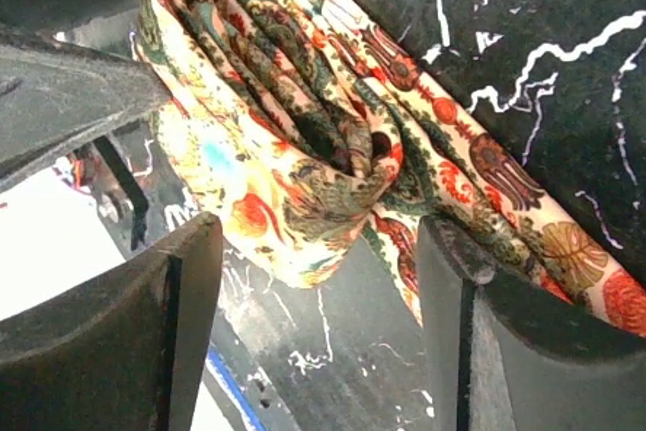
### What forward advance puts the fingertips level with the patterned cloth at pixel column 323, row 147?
0.012 m.

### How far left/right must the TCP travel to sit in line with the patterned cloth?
Right by 0.002 m.

